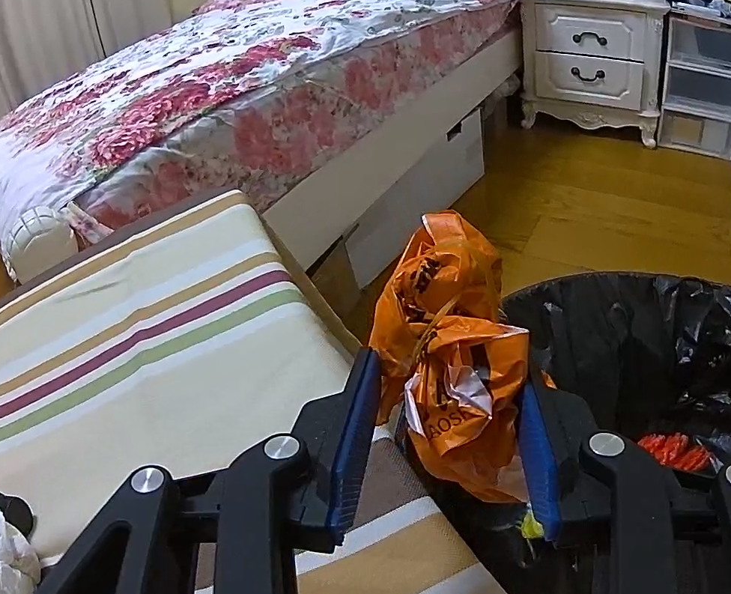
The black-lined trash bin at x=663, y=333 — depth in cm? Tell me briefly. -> Somewhere near 28.0 cm.
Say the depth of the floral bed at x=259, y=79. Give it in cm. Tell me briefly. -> It's 68.0 cm away.
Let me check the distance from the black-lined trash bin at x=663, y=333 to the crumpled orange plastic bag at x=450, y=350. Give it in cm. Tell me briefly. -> Somewhere around 26.2 cm.
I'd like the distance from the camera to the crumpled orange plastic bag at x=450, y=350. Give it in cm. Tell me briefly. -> Depth: 10.3 cm.
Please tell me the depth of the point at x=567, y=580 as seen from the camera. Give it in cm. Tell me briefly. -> About 22.6 cm.
